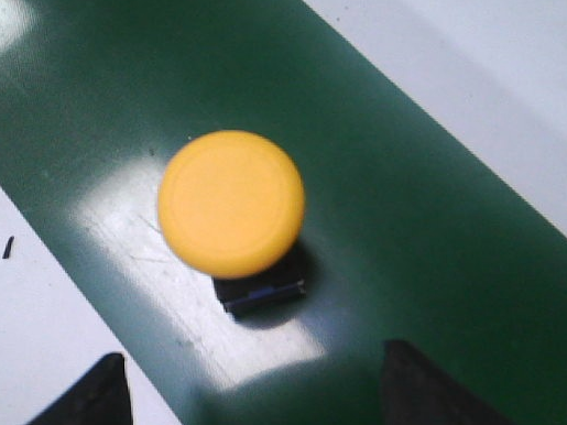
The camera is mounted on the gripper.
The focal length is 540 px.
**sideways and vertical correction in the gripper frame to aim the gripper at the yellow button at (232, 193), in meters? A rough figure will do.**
0.01 to the left, then 0.04 up

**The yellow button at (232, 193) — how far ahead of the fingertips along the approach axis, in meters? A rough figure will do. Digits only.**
0.03

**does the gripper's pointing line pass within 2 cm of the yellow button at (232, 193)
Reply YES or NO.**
NO

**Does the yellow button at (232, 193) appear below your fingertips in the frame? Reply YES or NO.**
NO

